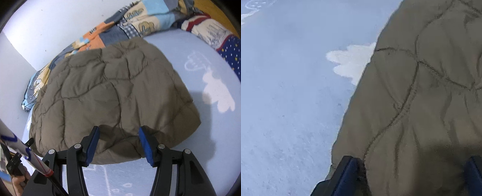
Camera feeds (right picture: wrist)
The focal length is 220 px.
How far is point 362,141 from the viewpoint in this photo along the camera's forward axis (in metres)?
0.12

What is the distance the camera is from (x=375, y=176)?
0.368 ft

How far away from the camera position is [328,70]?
0.29 m

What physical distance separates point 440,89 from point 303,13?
369 mm

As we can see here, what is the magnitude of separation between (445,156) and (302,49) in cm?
28.2

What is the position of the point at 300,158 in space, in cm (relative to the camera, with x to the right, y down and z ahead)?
(-6.3, 5.8, 21.1)

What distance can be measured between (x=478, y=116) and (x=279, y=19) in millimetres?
428

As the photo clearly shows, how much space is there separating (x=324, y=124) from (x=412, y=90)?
0.410ft

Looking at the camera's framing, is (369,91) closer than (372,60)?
Yes

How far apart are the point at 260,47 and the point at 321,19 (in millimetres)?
123

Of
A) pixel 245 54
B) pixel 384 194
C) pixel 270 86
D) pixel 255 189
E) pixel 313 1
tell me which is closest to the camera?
pixel 384 194

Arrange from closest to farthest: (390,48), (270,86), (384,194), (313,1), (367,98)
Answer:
(384,194), (367,98), (390,48), (270,86), (313,1)

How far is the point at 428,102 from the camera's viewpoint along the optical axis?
128 millimetres

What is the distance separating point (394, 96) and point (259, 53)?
0.30 metres

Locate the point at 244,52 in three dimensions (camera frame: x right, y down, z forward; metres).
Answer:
(-0.220, -0.080, 0.361)

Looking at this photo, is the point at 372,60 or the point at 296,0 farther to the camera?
the point at 296,0

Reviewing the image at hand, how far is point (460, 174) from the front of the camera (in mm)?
101

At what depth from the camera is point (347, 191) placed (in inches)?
3.79

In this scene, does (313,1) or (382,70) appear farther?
(313,1)

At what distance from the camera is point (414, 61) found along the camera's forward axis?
150 millimetres

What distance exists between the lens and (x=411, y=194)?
0.10 metres

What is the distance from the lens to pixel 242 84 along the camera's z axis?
0.30 meters

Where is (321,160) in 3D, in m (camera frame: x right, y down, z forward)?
(-0.041, 0.059, 0.206)
